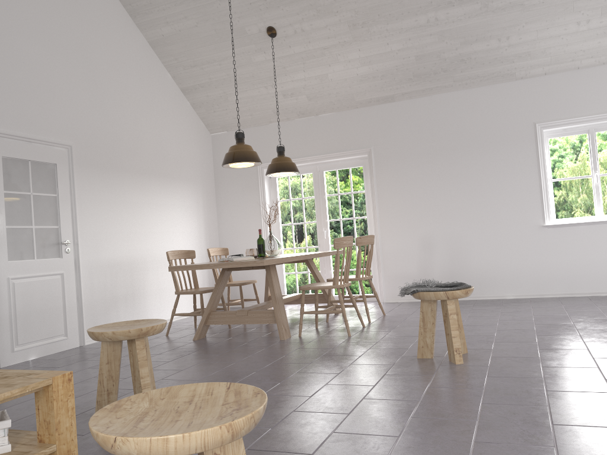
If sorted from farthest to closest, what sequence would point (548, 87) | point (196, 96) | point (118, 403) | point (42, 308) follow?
point (196, 96)
point (548, 87)
point (42, 308)
point (118, 403)

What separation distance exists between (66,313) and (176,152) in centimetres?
276

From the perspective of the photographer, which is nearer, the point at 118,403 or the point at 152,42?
the point at 118,403

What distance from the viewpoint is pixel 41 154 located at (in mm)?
5098

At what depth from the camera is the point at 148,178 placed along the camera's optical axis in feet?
21.5

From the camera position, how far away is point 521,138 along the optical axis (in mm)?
6361

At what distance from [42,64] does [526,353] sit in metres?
5.05

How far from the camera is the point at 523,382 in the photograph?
9.54ft

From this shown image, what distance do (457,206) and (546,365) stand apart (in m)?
3.62

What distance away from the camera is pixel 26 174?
16.2 feet

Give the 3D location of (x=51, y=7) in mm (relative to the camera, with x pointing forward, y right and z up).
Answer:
(5353, -2568, 2236)

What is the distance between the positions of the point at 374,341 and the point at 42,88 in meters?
4.00

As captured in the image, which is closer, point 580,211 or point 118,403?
point 118,403

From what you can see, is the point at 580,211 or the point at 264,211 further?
the point at 264,211

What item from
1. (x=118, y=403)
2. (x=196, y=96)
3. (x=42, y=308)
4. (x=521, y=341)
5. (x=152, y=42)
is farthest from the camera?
(x=196, y=96)

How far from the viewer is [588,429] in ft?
7.13

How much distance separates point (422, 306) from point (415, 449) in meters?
1.64

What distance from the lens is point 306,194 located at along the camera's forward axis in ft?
25.1

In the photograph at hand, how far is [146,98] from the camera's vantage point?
21.8ft

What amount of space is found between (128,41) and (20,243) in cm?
295

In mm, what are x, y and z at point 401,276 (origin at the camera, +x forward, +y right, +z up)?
(6914, 1283, -651)

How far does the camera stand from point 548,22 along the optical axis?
5714 mm

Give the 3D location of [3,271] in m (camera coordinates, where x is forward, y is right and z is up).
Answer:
(4.61, -2.64, -0.38)
